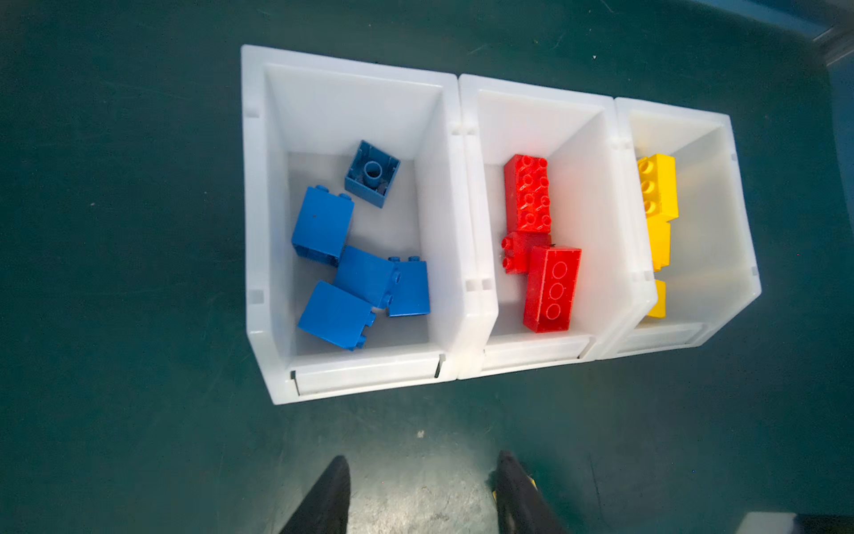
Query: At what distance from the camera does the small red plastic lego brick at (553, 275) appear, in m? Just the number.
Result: 0.231
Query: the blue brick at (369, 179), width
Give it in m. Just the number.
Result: 0.033
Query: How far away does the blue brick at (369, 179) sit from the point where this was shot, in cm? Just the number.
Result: 22.1
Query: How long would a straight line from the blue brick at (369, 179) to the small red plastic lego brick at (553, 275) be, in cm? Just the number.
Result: 15.5
